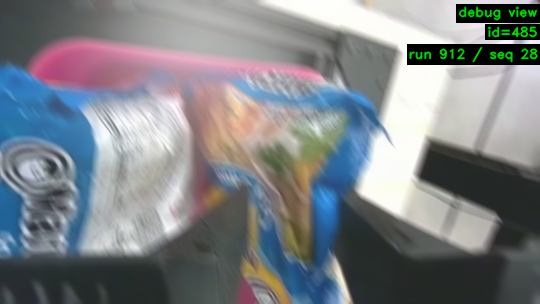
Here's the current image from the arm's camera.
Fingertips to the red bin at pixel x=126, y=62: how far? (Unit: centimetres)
9.4

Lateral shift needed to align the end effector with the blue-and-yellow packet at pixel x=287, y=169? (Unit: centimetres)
0.4 left

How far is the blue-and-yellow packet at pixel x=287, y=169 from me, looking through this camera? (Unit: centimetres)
9.6

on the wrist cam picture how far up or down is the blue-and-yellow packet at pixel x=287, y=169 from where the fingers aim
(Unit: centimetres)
1.6 up

